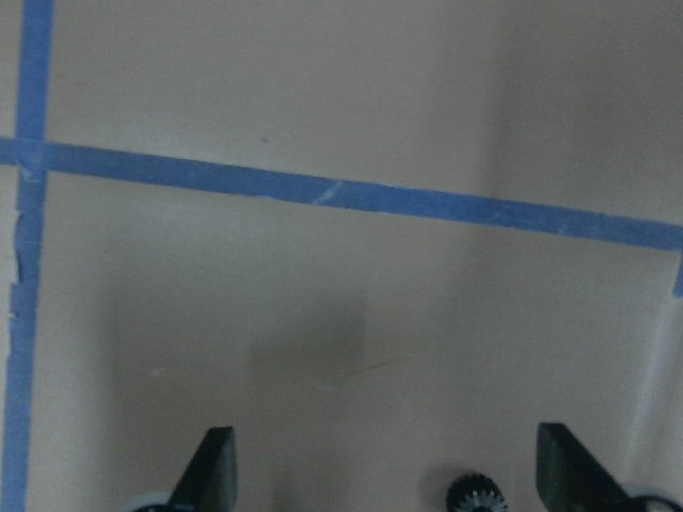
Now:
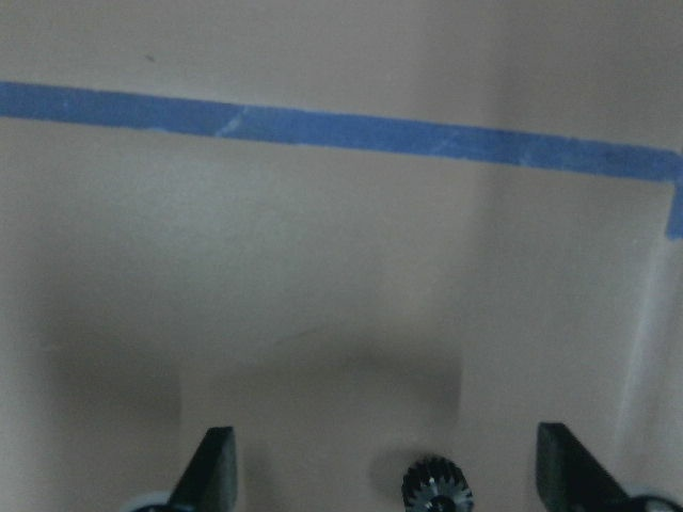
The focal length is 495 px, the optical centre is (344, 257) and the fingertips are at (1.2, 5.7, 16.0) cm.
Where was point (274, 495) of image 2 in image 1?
[338, 503]
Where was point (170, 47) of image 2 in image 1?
[280, 133]
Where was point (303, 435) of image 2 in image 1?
[365, 453]
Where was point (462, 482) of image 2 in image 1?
[499, 496]
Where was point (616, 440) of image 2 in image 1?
[627, 462]
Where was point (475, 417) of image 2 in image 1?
[510, 442]
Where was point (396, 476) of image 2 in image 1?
[442, 488]
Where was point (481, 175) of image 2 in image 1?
[526, 241]
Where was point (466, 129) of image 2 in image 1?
[515, 204]
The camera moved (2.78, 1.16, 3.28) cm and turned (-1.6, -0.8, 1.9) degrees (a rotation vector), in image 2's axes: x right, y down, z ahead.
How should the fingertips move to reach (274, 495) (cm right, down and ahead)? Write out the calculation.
Same point in image 1: (338, 503)
Lens distortion: small
With the camera's turn undone = (338, 503) rotated by (1.6, 0.8, -1.9) degrees = (353, 486)
Shift in x = 353 − 274 = 79 px
Pixels from centre = 353 − 344 = 9 px
Depth = (focal length × move right − pixels from centre × move ahead) / shift = (495 × 2.78 − 9 × 3.28) / 79 = (1376.1 − 29.52) / 79 = 1346.58 / 79 = 17.0 cm
Right of the camera = (x − centre x) × depth / focal length = (274 − 344) × 17.0 / 495 = -2.4 cm
Down from the camera = (y − centre y) × depth / focal length = (495 − 257) × 17.0 / 495 = 8.2 cm
From the fingertips = (right, down, depth) − fingertips = (-2.4, 8.2, 17.0) − (1.2, 5.7, 16.0) = (-3.6, 2.5, 1.0) cm
Between the fingers? no
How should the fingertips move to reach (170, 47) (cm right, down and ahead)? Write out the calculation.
Same point in image 1: (280, 133)
Lens distortion: small
With the camera's turn undone = (280, 133) rotated by (1.6, 0.8, -1.9) degrees = (282, 121)
Shift in x = 282 − 170 = 112 px
Pixels from centre = 282 − 344 = -62 px
Depth = (focal length × move right − pixels from centre × move ahead) / shift = (495 × 2.78 − (-62) × 3.28) / 112 = (1376.1 − (-203.36)) / 112 = 1579.46 / 112 = 14.1 cm
Right of the camera = (x − centre x) × depth / focal length = (170 − 344) × 14.1 / 495 = -5.0 cm
Down from the camera = (y − centre y) × depth / focal length = (47 − 257) × 14.1 / 495 = -6.0 cm
From the fingertips = (right, down, depth) − fingertips = (-5.0, -6.0, 14.1) − (1.2, 5.7, 16.0) = (-6.2, -11.7, -1.9) cm
Between the fingers? no
